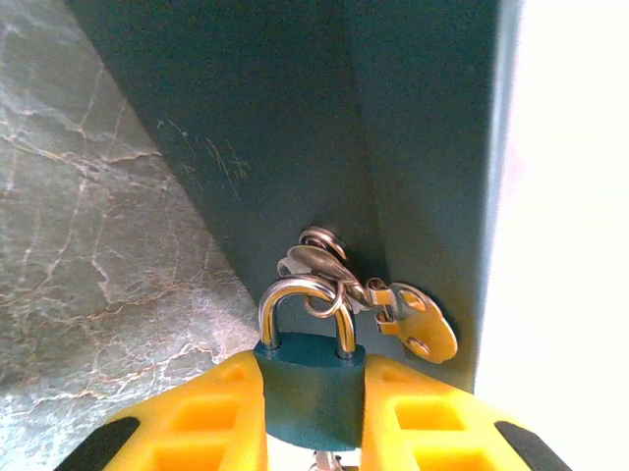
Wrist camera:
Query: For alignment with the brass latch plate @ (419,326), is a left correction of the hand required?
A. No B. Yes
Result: A. No
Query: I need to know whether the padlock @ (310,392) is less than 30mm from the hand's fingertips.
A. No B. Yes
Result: B. Yes
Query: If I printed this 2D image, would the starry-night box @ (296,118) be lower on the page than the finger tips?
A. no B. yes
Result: A. no
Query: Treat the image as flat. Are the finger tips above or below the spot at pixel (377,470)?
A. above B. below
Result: A. above
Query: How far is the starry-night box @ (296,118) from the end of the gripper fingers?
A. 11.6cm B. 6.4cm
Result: B. 6.4cm
